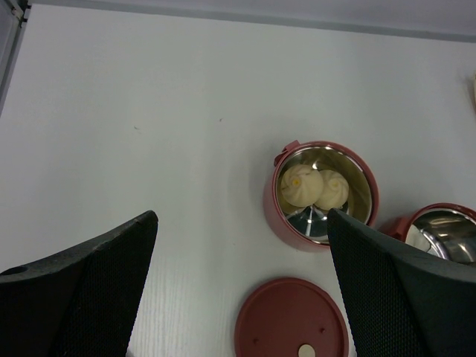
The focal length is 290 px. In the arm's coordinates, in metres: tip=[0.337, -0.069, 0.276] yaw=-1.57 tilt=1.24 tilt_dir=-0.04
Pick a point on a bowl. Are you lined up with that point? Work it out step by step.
Bowl: at (440, 230)
Where the gripper would land if it went straight down: (220, 260)
Error right in the picture ~ 0.299 m
Error up in the picture ~ 0.037 m
Picture right, in the arm's axes = (cos(yaw), sin(yaw)) = (cos(-1.57), sin(-1.57)) = (0.001, -1.000)
Picture up, in the arm's axes = (-sin(yaw), cos(yaw)) = (1.000, 0.001)
Move = error right * picture right + error up * picture up = 0.299 * (0.001, -1.000) + 0.037 * (1.000, 0.001) = (0.037, -0.299) m
New position = tip + move = (0.337, -0.069) + (0.037, -0.299) = (0.374, -0.368) m
Distance to move = sqrt(0.037**2 + (-0.299)**2) = 0.301 m
Lined up (within 0.02 m)? 0.301 >= 0.02, so no
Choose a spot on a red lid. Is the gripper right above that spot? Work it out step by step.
Red lid: at (288, 314)
Where the gripper would land if it went straight down: (220, 260)
Error right in the picture ~ 0.089 m
Error up in the picture ~ -0.067 m
Picture right, in the arm's axes = (cos(yaw), sin(yaw)) = (cos(-1.57), sin(-1.57)) = (0.001, -1.000)
Picture up, in the arm's axes = (-sin(yaw), cos(yaw)) = (1.000, 0.001)
Move = error right * picture right + error up * picture up = 0.089 * (0.001, -1.000) + (-0.067) * (1.000, 0.001) = (-0.067, -0.089) m
New position = tip + move = (0.337, -0.069) + (-0.067, -0.089) = (0.270, -0.158) m
Distance to move = sqrt((-0.067)**2 + (-0.089)**2) = 0.111 m
Lined up (within 0.02 m)? 0.111 >= 0.02, so no
